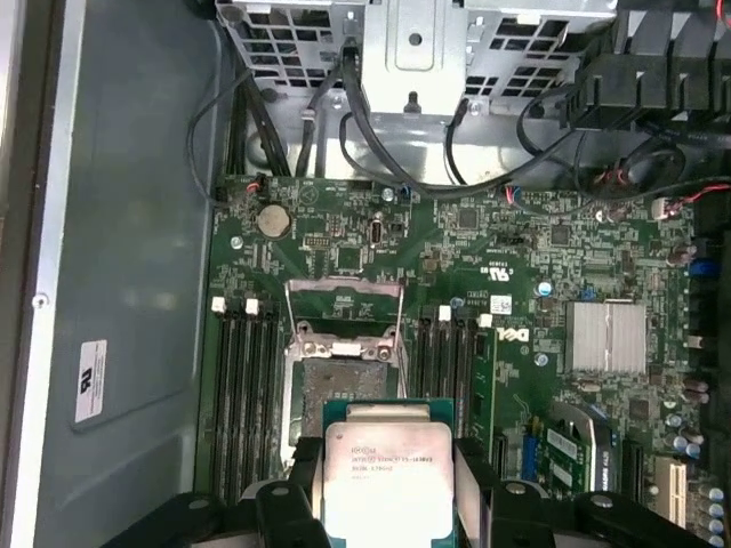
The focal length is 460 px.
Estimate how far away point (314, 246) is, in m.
0.288
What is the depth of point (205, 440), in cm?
28.1
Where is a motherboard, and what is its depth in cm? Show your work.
Position in the image: (356, 290)
Edges: (203, 333), (689, 367)
Size in pixels = sqrt((689 - 203)**2 + (367 - 333)**2) = 487 px
Actual size ~ 30.3 cm
Distance = focal length * actual size / size in pixels = 460 * 30.3 / 487 = 28.6 cm
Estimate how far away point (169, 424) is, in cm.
24.8
